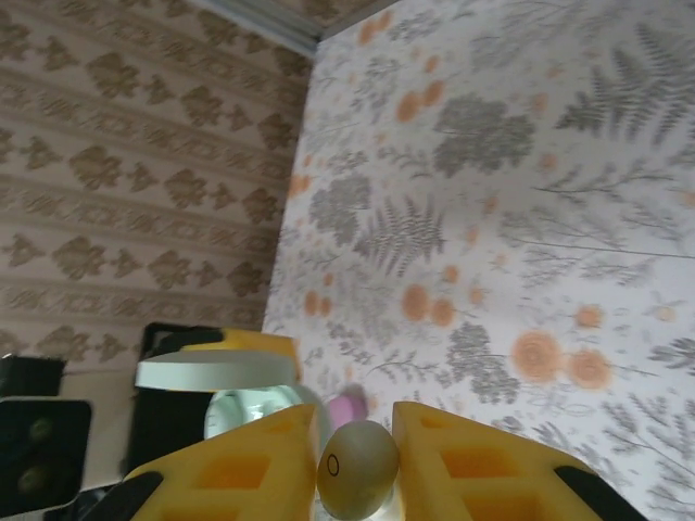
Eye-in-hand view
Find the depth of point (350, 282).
Approximately 22.2 in.
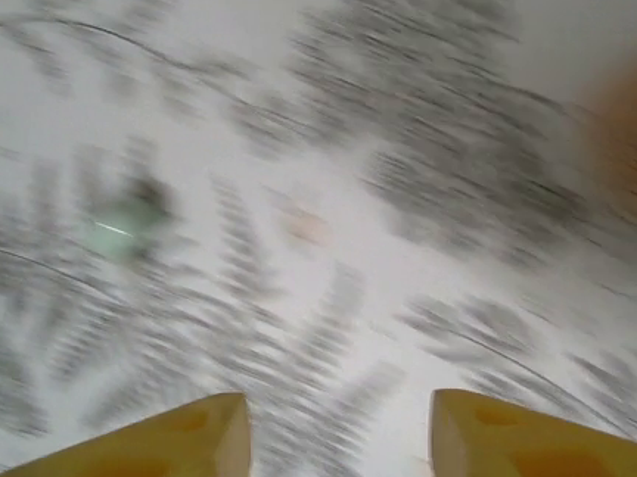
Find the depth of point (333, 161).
Approximately 5.9 in.
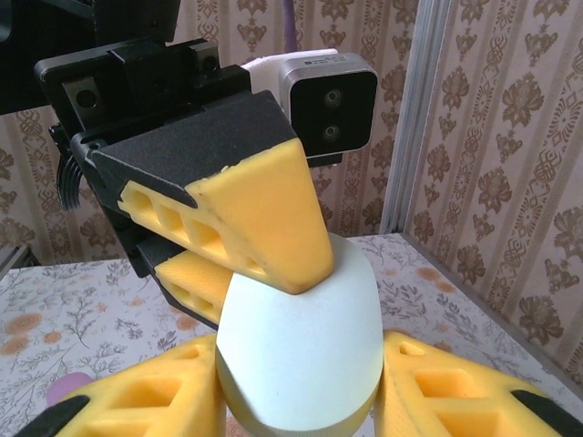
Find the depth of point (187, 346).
Approximately 3.3 in.
